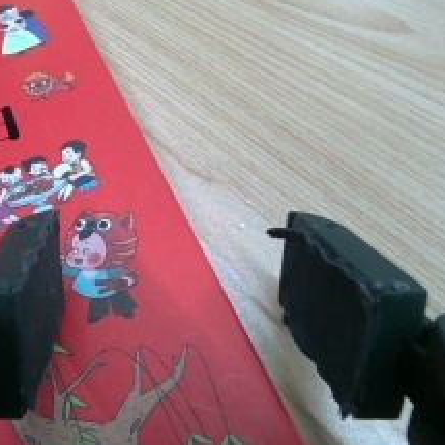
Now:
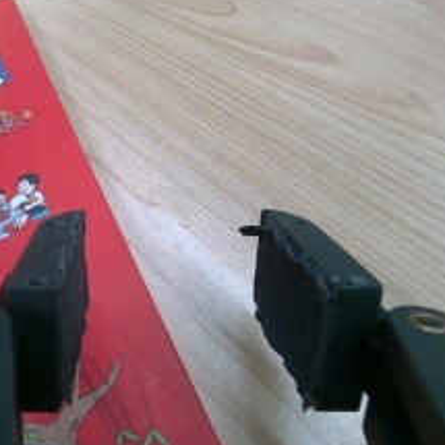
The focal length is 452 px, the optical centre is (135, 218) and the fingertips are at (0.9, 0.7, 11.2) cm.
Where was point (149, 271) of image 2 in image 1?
[213, 251]
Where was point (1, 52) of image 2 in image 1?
[37, 11]
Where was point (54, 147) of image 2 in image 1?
[101, 113]
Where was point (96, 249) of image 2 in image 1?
[151, 226]
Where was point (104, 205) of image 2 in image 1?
[160, 178]
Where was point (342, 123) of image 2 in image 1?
[420, 97]
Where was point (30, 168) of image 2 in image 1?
[74, 135]
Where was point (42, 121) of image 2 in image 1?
[86, 84]
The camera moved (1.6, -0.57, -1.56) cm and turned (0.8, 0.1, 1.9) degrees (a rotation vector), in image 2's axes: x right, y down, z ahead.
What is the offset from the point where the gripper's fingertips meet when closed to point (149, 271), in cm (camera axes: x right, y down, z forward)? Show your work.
Match in image 1: (213, 251)
Lens distortion: small
With the camera's turn undone = (213, 251) rotated by (-0.8, -0.1, -1.9) degrees = (213, 255)
Parallax in x = 213 - 149 = 64 px
Pixels from centre = 213 - 135 = 78 px
Depth = (focal length * move right - pixels from centre * move ahead) / parallax = (452 * 1.6 - 78 * (-1.56)) / 64 = (723.2 - (-121.68)) / 64 = 844.88 / 64 = 13.2 cm
Right of the camera = (x - centre x) * depth / focal length = (149 - 135) * 13.2 / 452 = 0.4 cm
Down from the camera = (y - centre y) * depth / focal length = (271 - 218) * 13.2 / 452 = 1.5 cm
From the fingertips = (right, down, depth) - fingertips = (0.4, 1.5, 13.2) - (0.9, 0.7, 11.2) = (-0.5, 0.8, 2.0) cm
Between the fingers? no
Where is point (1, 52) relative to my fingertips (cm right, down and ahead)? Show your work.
Match in image 1: (37, 11)
Lens distortion: small
With the camera's turn undone = (37, 11) rotated by (-0.8, -0.1, -1.9) degrees = (30, 22)
Parallax in y = 22 - 52 = -30 px
Pixels from centre = 22 - 218 = -196 px
Depth = (focal length * move down - pixels from centre * move ahead) / parallax = (452 * (-0.57) - (-196) * (-1.56)) / (-30) = (-257.64 - 305.76) / (-30) = -563.4 / (-30) = 18.8 cm
Right of the camera = (x - centre x) * depth / focal length = (1 - 135) * 18.8 / 452 = -5.6 cm
Down from the camera = (y - centre y) * depth / focal length = (52 - 218) * 18.8 / 452 = -6.9 cm
From the fingertips = (right, down, depth) - fingertips = (-5.6, -6.9, 18.8) - (0.9, 0.7, 11.2) = (-6.5, -7.6, 7.6) cm
Between the fingers? no
